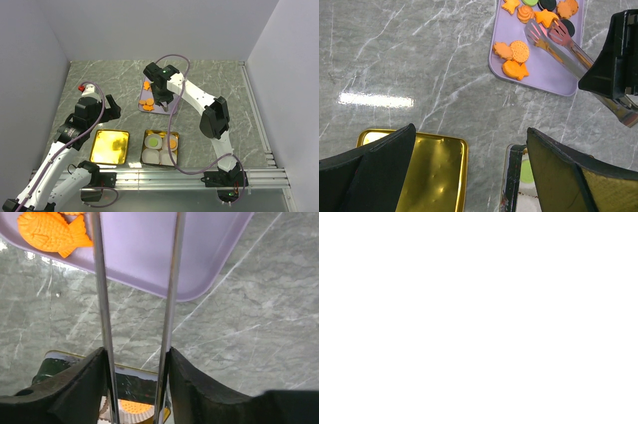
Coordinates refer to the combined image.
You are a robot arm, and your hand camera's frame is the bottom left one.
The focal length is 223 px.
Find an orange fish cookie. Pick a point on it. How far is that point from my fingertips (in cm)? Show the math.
Where the fingertips would meet: pixel (136, 352), depth ≈ 14.9 cm
Orange fish cookie: pixel (52, 231), depth ≈ 19.3 cm
Ahead = object depth - fingertip depth = 19.3 - 14.9 = 4.4 cm
Right of the fingertips ≈ -7.5 cm
Down from the fingertips ≈ -10.0 cm
Distance = √(ahead² + right² + down²) = √(4.4² + (-7.5)² + (-10.0)²) = 13.3 cm
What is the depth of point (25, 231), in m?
0.188
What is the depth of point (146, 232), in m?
0.213
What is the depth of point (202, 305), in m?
0.262
